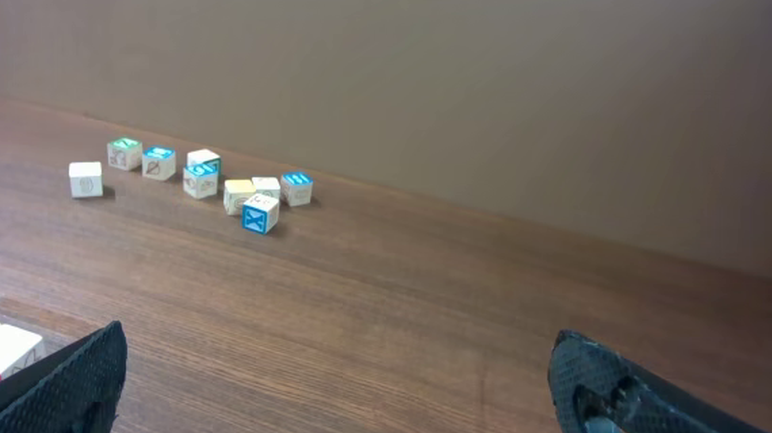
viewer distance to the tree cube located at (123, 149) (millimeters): 547
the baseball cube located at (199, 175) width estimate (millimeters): 40
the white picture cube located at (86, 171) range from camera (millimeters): 478
